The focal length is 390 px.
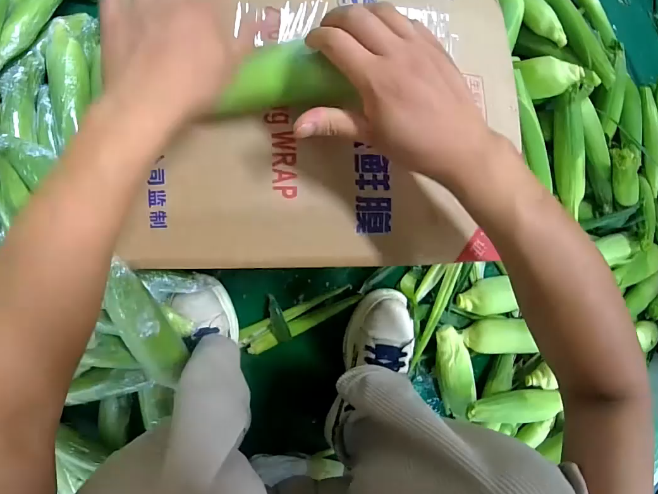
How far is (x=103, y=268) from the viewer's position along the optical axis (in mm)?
221

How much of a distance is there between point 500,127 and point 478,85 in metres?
0.048

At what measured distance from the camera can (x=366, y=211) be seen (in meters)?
0.360

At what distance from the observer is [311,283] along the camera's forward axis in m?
0.579

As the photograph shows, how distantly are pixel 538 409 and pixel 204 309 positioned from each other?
1.967 ft

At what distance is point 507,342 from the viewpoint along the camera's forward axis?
0.608 m

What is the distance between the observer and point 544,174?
497 mm

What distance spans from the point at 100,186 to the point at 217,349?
0.902 feet

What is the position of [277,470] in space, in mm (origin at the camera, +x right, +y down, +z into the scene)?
(-63, 349, 535)

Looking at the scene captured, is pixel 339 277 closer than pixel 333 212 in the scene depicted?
No

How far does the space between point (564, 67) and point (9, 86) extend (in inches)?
30.17

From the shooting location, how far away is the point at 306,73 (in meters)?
0.286

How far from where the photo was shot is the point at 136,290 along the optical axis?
330mm

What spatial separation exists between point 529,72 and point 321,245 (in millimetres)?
412

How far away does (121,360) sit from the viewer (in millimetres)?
445

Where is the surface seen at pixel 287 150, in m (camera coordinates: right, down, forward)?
(-0.035, -0.087, 0.343)

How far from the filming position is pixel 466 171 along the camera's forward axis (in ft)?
0.827

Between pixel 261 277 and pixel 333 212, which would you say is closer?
pixel 333 212

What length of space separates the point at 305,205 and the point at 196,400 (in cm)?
19.6

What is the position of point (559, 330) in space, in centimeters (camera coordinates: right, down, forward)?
(18.3, 5.9, 25.7)
